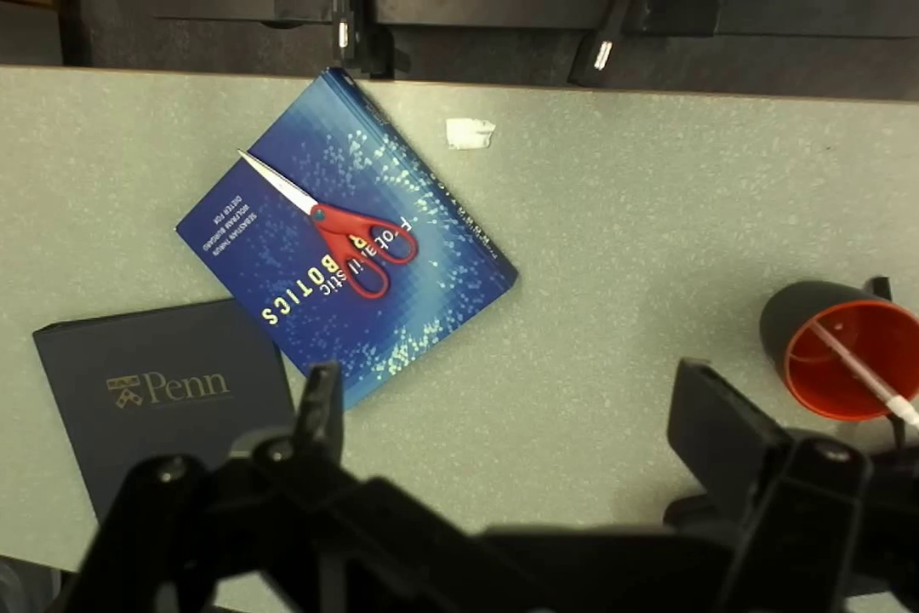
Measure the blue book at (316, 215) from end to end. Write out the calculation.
Actual size ≈ 23.6 cm
Endpoints: (254, 143), (430, 346)
Size in the image = √((430 − 254)² + (346 − 143)²) = 269 px
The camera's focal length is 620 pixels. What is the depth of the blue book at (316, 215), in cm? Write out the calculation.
Distance from the camera = focal length × actual size / size in the image = 620 × 23.6 / 269 = 54.4 cm
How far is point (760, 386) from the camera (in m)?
0.532
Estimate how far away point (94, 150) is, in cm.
61.3
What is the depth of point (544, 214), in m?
0.533
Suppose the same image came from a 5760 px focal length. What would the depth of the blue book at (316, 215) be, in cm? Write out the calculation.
Distance from the camera = focal length × actual size / size in the image = 5760 × 23.6 / 269 = 505.3 cm
